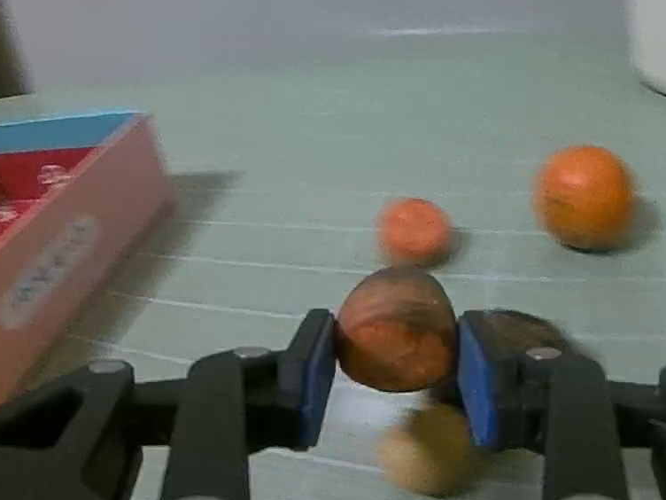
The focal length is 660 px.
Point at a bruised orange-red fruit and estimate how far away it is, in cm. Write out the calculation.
Position in the image: (395, 340)
Edge pixels: (337, 329), (454, 329)
Size in pixels = 454 − 337 = 117 px
Actual size ≈ 2.3 cm
Depth = focal length × actual size ÷ size in pixels = 660 × 2.3 ÷ 117 = 13.0 cm
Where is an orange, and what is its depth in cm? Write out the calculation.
Position in the image: (414, 229)
Edge pixels: (378, 232), (453, 232)
Size in pixels = 453 − 378 = 75 px
Actual size ≈ 3.2 cm
Depth = focal length × actual size ÷ size in pixels = 660 × 3.2 ÷ 75 = 28.2 cm
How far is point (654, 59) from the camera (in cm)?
38.9
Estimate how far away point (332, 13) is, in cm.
57.5
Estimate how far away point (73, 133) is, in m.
0.374
